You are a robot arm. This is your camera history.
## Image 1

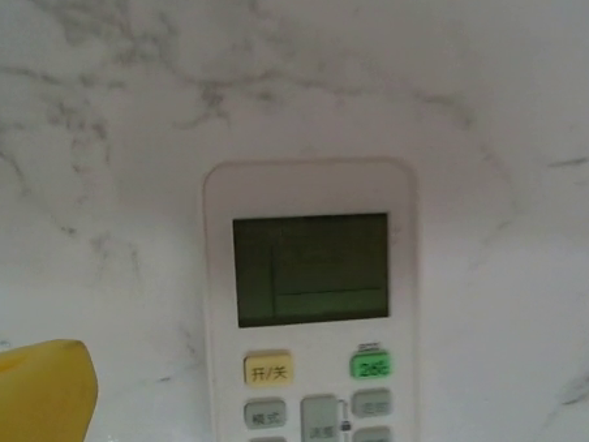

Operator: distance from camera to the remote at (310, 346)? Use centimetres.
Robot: 12.9
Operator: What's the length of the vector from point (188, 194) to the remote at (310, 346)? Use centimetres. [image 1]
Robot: 5.1
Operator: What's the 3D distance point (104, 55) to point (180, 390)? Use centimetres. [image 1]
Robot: 9.1
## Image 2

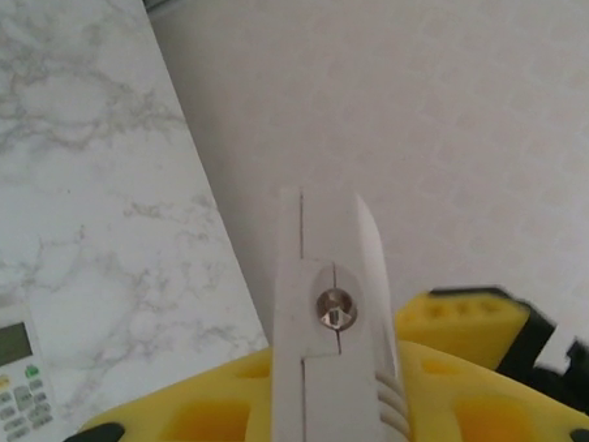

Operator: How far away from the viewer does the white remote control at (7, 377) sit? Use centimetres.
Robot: 39.0
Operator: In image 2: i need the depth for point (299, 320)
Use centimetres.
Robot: 6.4
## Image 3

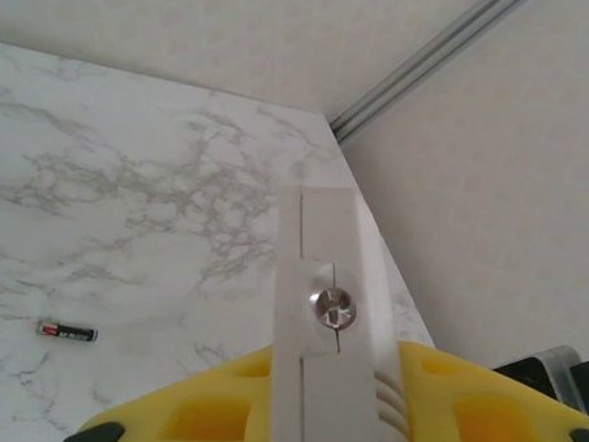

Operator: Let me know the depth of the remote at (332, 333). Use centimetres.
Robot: 6.3
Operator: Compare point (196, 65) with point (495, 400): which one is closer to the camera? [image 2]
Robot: point (495, 400)
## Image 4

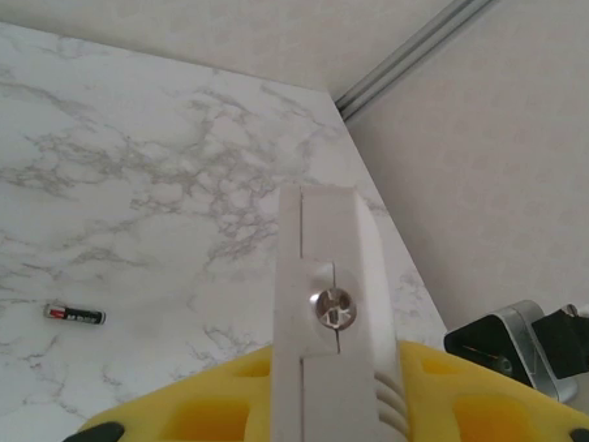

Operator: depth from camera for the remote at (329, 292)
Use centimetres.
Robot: 6.7
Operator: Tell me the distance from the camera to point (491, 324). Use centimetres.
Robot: 19.7
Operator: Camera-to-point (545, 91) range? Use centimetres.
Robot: 69.6
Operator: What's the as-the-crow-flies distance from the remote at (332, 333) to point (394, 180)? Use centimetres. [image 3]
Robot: 83.4
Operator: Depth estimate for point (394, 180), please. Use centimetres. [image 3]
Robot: 87.5
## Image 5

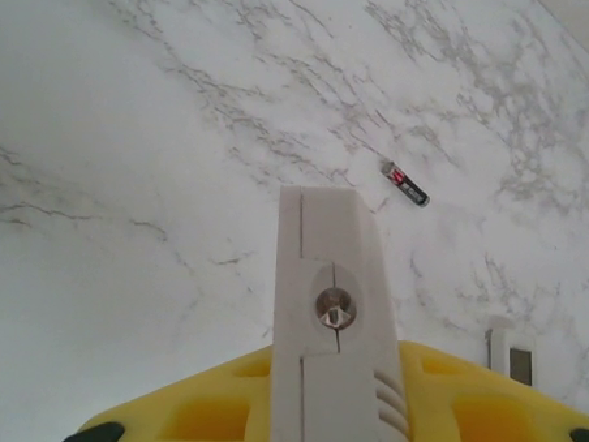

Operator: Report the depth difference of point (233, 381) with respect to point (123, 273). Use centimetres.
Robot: -13.6
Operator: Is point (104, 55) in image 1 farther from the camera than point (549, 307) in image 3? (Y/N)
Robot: N
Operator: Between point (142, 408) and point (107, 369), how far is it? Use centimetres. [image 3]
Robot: 38.3
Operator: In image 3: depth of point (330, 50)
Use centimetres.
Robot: 72.3
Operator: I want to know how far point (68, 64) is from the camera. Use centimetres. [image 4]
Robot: 52.5
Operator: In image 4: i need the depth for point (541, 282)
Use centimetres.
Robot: 70.8
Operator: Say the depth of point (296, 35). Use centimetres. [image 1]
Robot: 13.5
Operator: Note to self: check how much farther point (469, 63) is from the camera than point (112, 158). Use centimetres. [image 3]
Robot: 25.2
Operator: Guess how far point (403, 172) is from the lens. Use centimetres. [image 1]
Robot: 14.0
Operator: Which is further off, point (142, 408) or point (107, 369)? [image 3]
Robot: point (107, 369)
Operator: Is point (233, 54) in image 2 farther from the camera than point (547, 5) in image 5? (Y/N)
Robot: Y
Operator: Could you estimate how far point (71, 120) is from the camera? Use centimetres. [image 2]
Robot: 55.4
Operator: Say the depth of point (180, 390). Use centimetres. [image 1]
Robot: 14.3
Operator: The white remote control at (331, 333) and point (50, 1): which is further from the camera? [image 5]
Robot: point (50, 1)
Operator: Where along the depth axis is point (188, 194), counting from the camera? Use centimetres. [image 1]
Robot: 13.8
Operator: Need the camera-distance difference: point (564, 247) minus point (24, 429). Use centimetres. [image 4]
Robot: 33.6
